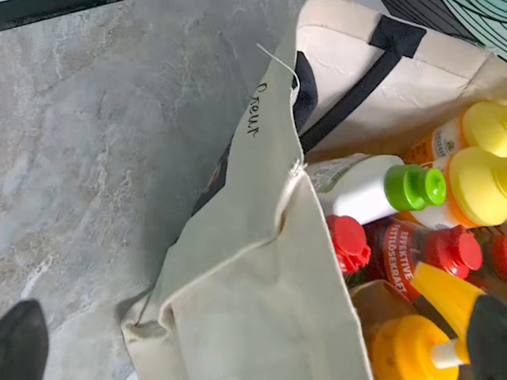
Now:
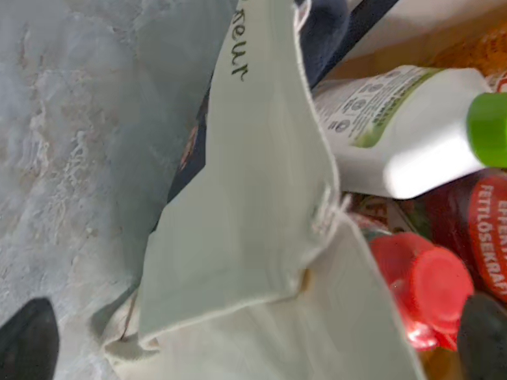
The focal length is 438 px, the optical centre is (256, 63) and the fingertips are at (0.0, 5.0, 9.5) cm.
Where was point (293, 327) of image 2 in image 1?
[273, 252]
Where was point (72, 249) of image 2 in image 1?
[111, 251]
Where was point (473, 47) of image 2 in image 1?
[406, 151]
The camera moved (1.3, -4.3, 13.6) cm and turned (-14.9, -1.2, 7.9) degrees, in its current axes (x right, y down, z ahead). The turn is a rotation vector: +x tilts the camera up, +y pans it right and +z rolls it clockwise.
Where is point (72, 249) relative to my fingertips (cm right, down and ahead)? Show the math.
In image 1: (111, 251)
Lens distortion: small
With the camera's turn undone = (111, 251) rotated by (14.9, 1.2, -7.9) degrees = (149, 142)
Disparity in y = 142 − 249 = -107 px
Pixels from centre = 142 − 63 = 79 px
Depth = (focal length × move down − pixels from centre × move ahead) ÷ disparity = (438 × (-4.3) − 79 × 13.6) ÷ (-107) = (-1883.4 − 1074.4) ÷ (-107) = -2957.8 ÷ (-107) = 27.6 cm
Right of the camera ≈ -11.6 cm
Down from the camera ≈ 10.9 cm
From the fingertips = (right, down, depth) − fingertips = (-11.6, 10.9, 27.6) − (0.0, 5.0, 9.5) = (-11.6, 5.9, 18.1) cm
If I closed now, would that point be between the fingertips? no
